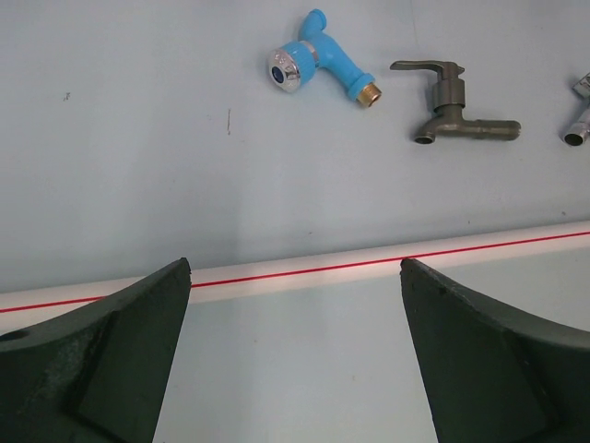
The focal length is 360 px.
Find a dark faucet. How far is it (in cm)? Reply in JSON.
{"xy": [452, 103], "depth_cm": 33.4}
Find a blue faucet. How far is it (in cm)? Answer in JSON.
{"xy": [321, 63], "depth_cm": 33.0}
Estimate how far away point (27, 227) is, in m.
0.279
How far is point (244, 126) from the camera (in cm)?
32.4
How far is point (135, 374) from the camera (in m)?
0.101
